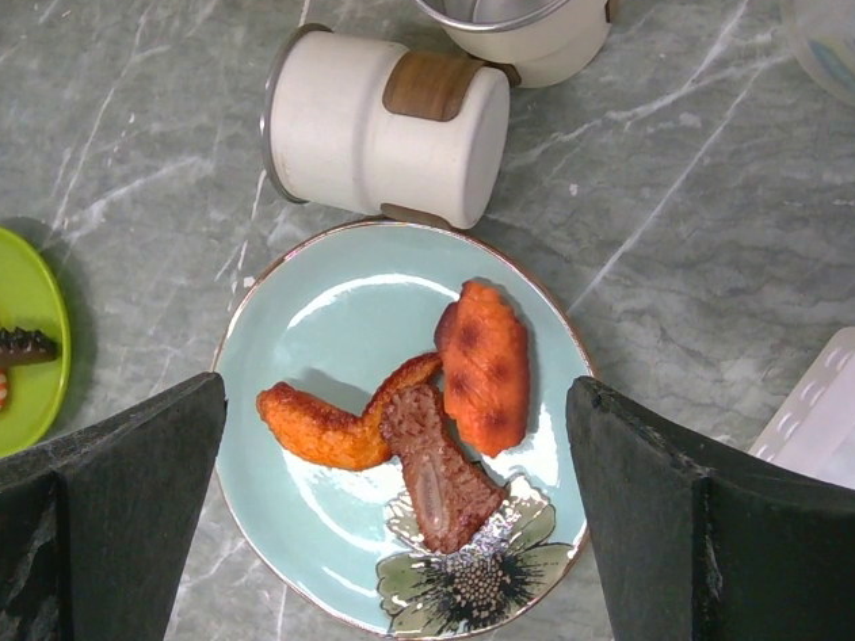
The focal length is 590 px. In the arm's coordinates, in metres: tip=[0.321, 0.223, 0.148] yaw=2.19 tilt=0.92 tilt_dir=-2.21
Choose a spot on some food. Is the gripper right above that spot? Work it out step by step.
Food: pixel (455, 498)
Where the gripper would land: (499, 354)
Error right in the picture: about -0.022 m
Error up in the picture: about -0.067 m
Picture right, in the arm's axes = (cos(yaw), sin(yaw)) = (cos(2.19), sin(2.19)) = (-0.580, 0.814)
Picture up, in the arm's axes = (-sin(yaw), cos(yaw)) = (-0.814, -0.580)
Move = error right * picture right + error up * picture up = -0.022 * (-0.580, 0.814) + (-0.067) * (-0.814, -0.580) = (0.067, 0.021) m
Target = tip + move = (0.321, 0.223) + (0.067, 0.021) = (0.388, 0.244) m
Length of the move = sqrt(0.067^2 + 0.021^2) = 0.070 m
Lined up (within 0.02 m)? 0.070 >= 0.02, so no
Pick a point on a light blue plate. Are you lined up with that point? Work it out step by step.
Light blue plate: pixel (336, 316)
Where the gripper would land: (499, 354)
Error right in the picture: about -0.086 m
Error up in the picture: about 0.015 m
Picture right, in the arm's axes = (cos(yaw), sin(yaw)) = (cos(2.19), sin(2.19)) = (-0.580, 0.814)
Picture up, in the arm's axes = (-sin(yaw), cos(yaw)) = (-0.814, -0.580)
Move = error right * picture right + error up * picture up = -0.086 * (-0.580, 0.814) + 0.015 * (-0.814, -0.580) = (0.038, -0.079) m
Target = tip + move = (0.321, 0.223) + (0.038, -0.079) = (0.359, 0.144) m
Length of the move = sqrt(0.038^2 + (-0.079)^2) = 0.088 m
Lined up (within 0.02 m)? 0.088 >= 0.02, so no
